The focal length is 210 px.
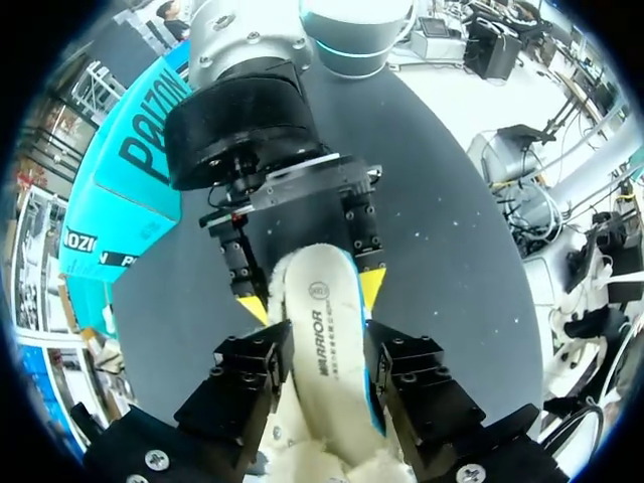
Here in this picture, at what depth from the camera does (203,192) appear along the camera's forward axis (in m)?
0.24

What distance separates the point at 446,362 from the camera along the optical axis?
0.16 meters

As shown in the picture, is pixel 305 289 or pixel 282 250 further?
pixel 282 250

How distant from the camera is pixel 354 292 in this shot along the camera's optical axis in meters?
0.14

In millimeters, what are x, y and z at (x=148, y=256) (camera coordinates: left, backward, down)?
(279, -242, 13)

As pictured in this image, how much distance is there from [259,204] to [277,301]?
6.9 centimetres

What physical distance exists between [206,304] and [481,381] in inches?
12.37

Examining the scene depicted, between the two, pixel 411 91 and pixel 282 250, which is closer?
pixel 282 250

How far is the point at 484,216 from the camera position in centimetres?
17.9

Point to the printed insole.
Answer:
(321, 338)

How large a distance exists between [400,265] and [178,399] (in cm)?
35.0

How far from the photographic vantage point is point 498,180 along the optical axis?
63.8cm

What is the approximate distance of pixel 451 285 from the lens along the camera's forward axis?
17.3cm

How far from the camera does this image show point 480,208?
7.15 inches

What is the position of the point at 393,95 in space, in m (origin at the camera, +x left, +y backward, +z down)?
(-0.091, -0.229, -0.211)

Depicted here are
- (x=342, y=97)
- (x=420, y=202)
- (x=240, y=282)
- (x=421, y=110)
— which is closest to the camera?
(x=240, y=282)

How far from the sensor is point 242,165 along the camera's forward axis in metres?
0.10

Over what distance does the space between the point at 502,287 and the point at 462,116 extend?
55.36 inches
